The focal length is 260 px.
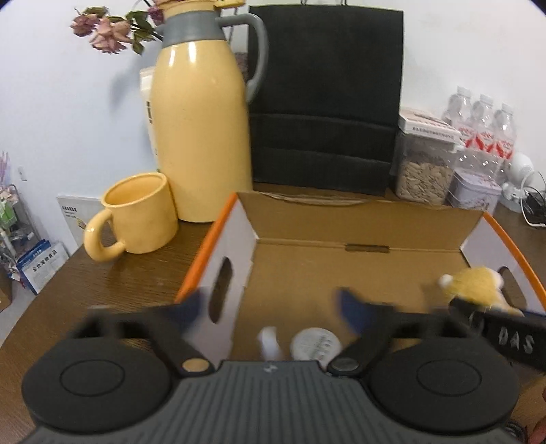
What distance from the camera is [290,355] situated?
0.200 metres

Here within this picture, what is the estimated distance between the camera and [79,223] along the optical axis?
88.7cm

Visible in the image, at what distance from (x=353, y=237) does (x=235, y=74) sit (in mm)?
256

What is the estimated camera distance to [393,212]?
0.899ft

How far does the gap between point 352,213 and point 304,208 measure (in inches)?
2.19

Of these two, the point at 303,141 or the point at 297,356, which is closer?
the point at 297,356

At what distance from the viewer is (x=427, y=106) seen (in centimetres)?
40.7

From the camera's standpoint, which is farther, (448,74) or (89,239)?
(448,74)

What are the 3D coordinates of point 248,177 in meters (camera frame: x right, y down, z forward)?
(-0.034, -0.076, 0.376)

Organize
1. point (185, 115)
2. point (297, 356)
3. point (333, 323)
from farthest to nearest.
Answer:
point (185, 115) > point (333, 323) > point (297, 356)

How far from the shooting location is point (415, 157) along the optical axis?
36.6cm

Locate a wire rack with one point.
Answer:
(13, 218)

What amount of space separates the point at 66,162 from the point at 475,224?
1184mm

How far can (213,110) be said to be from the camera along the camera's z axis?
283mm

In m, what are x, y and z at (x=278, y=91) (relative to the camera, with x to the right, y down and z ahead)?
(0.012, -0.227, 0.379)

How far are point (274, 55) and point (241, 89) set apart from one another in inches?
4.76

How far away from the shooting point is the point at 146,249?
305 millimetres

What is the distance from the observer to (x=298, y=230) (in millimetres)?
304
